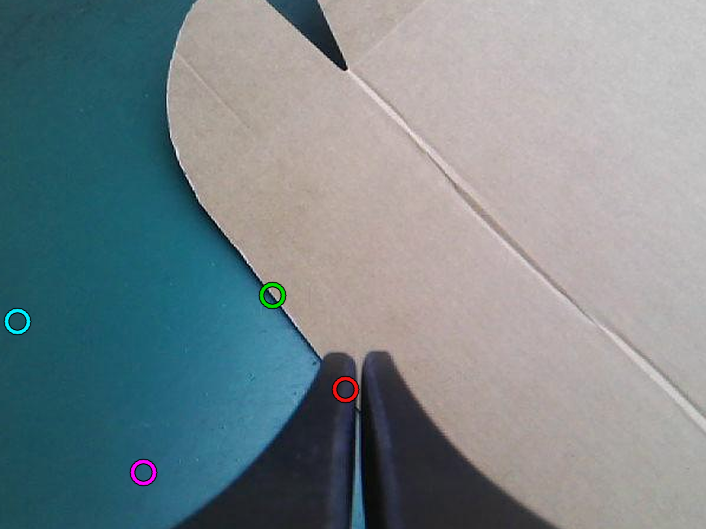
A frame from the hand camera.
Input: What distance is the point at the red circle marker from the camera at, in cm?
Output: 10.1 cm
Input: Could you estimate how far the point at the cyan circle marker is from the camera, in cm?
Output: 26.5 cm
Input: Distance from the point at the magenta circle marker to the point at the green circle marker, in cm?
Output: 9.1 cm
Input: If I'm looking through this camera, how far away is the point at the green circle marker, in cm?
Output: 27.6 cm
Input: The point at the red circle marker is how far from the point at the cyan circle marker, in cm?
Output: 22.2 cm
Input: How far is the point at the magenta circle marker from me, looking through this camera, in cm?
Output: 24.5 cm
